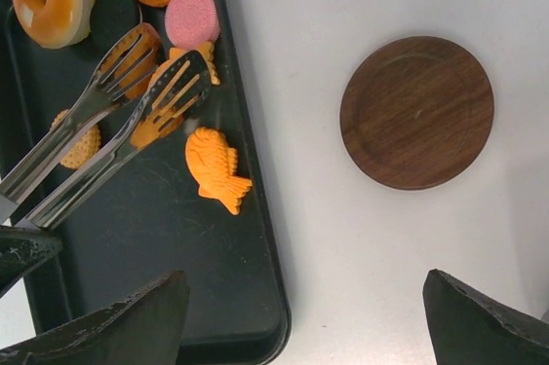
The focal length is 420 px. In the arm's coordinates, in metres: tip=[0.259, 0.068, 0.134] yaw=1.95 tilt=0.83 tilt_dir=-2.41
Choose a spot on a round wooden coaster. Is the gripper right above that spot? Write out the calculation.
Round wooden coaster: pixel (417, 100)
Spot straight below the gripper: (377, 232)
Offset right in the image ~ 0.023 m
Offset up in the image ~ 0.079 m
Image right, in the arm's axes = (cos(yaw), sin(yaw)) = (cos(1.95), sin(1.95)) = (-0.370, 0.929)
Image up, in the arm's axes = (-sin(yaw), cos(yaw)) = (-0.929, -0.370)
Move = offset right * image right + offset up * image up = 0.023 * (-0.370, 0.929) + 0.079 * (-0.929, -0.370) = (-0.082, -0.008) m
New position = tip + move = (0.259, 0.068) + (-0.082, -0.008) = (0.177, 0.060) m
Length of the move = sqrt((-0.082)**2 + (-0.008)**2) = 0.082 m
Lined up (within 0.02 m)? 0.082 >= 0.02, so no
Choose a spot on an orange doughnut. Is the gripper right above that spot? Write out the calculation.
Orange doughnut: pixel (53, 16)
Spot straight below the gripper: (377, 232)
Offset right in the image ~ -0.238 m
Offset up in the image ~ 0.153 m
Image right, in the arm's axes = (cos(yaw), sin(yaw)) = (cos(1.95), sin(1.95)) = (-0.370, 0.929)
Image up, in the arm's axes = (-sin(yaw), cos(yaw)) = (-0.929, -0.370)
Move = offset right * image right + offset up * image up = -0.238 * (-0.370, 0.929) + 0.153 * (-0.929, -0.370) = (-0.054, -0.278) m
New position = tip + move = (0.259, 0.068) + (-0.054, -0.278) = (0.205, -0.210) m
Length of the move = sqrt((-0.054)**2 + (-0.278)**2) = 0.283 m
Lined up (within 0.02 m)? 0.283 >= 0.02, so no
